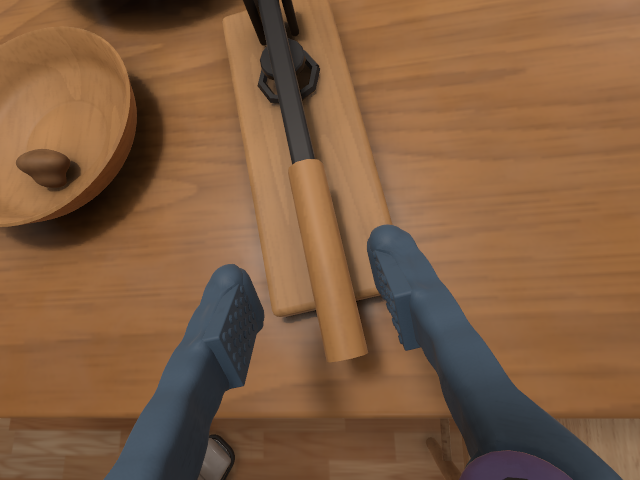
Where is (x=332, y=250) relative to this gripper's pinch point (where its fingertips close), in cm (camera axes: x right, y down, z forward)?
(0.9, -1.0, 4.6)

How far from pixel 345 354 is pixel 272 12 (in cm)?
22.2

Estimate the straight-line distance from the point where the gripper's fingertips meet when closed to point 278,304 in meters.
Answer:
0.090

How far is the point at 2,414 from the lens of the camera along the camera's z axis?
0.822 feet

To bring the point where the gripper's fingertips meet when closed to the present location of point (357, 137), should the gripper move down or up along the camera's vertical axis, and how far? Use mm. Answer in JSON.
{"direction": "up", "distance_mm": 87}

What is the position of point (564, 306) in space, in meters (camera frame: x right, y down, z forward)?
(0.152, 0.041, 0.211)

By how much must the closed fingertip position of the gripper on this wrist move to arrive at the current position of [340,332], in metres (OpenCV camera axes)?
(0.013, 0.031, 0.034)

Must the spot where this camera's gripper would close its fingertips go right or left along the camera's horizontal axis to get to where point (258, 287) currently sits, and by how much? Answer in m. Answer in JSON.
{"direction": "left", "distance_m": 0.041}

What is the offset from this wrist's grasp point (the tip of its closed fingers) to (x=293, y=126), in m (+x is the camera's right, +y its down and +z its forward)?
(-0.013, -0.084, 0.070)

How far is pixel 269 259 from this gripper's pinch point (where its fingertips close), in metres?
0.096

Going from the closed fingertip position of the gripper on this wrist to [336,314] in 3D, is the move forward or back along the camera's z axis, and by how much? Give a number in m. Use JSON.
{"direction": "forward", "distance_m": 0.036}

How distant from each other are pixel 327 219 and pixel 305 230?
0.013 m

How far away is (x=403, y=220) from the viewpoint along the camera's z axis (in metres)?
0.238

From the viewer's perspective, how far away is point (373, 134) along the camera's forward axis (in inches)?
10.12

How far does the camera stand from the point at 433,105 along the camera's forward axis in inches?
10.04

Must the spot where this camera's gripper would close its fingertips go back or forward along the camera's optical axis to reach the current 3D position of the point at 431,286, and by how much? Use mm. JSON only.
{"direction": "back", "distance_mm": 38}

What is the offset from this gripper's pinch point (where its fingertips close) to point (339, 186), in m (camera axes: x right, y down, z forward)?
(0.016, -0.052, 0.095)

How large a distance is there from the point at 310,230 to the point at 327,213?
0.54 inches

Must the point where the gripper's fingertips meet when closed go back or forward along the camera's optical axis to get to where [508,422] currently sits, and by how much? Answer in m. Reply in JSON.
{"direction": "back", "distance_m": 0.077}

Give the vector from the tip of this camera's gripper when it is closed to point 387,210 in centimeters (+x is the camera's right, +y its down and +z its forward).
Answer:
(4.7, -3.5, 8.8)
